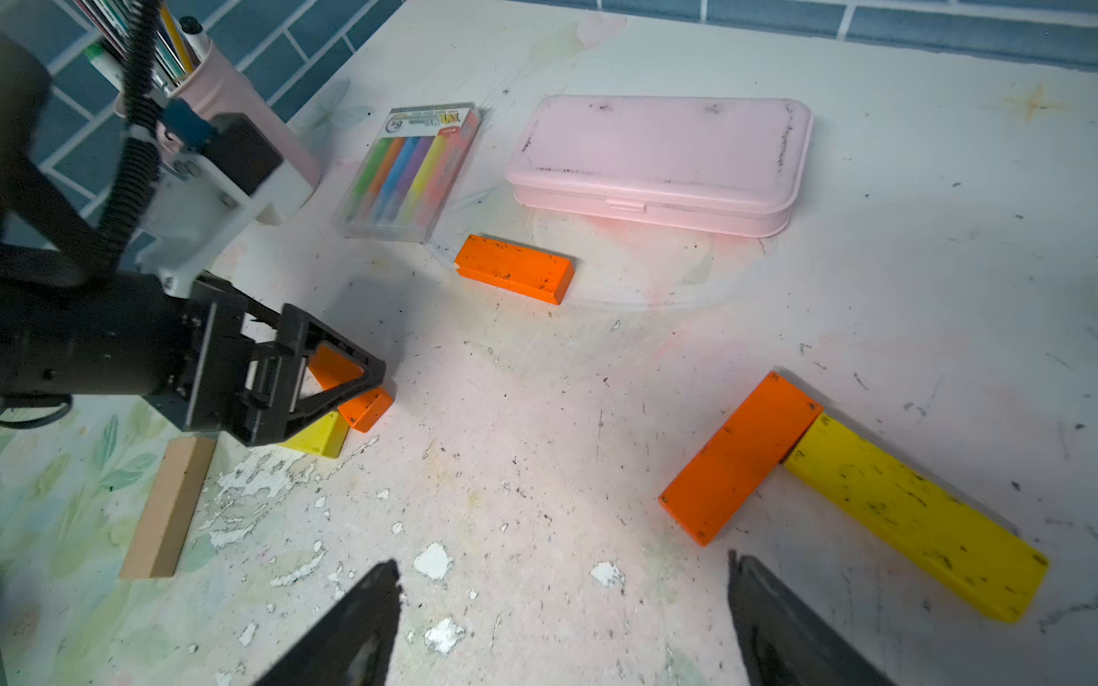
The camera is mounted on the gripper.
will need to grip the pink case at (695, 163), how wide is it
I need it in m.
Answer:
0.087 m
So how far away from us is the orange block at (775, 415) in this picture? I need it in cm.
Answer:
19.5 cm
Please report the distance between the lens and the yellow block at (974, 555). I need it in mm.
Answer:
157 mm
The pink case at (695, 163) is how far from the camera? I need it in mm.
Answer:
248 mm
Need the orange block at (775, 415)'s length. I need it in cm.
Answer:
8.8 cm
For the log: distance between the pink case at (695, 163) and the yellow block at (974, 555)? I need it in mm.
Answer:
227 mm
